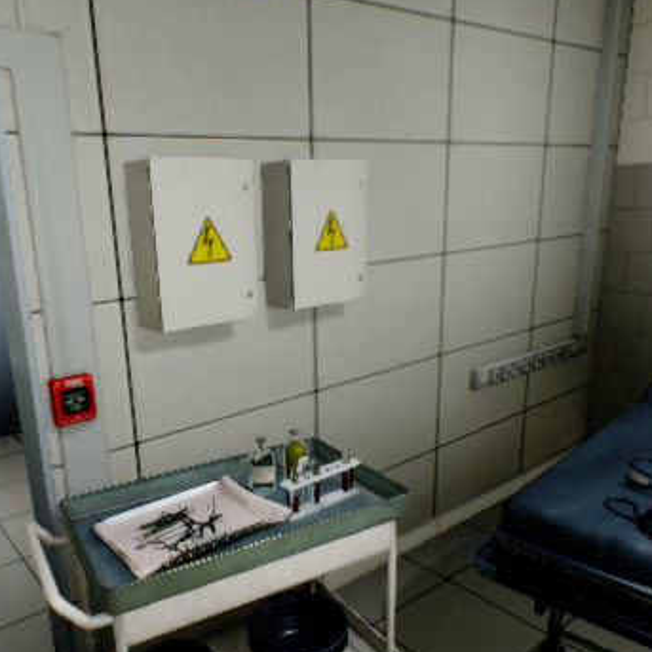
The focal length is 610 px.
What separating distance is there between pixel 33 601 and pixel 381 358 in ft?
6.38

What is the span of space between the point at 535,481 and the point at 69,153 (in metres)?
1.74

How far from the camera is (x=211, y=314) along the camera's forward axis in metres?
1.92

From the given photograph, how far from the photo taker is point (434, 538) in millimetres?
3194

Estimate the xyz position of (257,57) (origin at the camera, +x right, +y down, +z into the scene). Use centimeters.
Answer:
(-25, -89, 212)

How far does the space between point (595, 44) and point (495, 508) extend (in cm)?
259

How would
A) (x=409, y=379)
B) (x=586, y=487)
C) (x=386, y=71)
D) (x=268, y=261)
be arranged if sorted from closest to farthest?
(x=586, y=487), (x=268, y=261), (x=386, y=71), (x=409, y=379)

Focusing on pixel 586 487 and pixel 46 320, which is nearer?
pixel 46 320

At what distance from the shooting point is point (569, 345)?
382cm

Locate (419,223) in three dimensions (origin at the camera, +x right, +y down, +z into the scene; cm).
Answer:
(39, -44, 282)

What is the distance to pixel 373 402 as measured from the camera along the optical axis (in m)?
2.77

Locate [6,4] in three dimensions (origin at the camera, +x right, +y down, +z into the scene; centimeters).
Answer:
(-84, -83, 156)

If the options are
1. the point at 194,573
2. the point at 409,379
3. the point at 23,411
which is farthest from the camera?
the point at 409,379

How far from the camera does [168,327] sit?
1.82 m

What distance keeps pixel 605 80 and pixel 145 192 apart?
9.58ft

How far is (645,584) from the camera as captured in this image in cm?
166

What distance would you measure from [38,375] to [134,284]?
0.41m

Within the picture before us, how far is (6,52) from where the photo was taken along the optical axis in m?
1.55

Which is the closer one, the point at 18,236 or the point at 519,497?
the point at 18,236

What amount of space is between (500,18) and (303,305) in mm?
1770

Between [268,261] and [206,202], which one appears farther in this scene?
[268,261]

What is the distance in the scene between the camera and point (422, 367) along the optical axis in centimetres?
298

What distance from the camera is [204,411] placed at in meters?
2.14
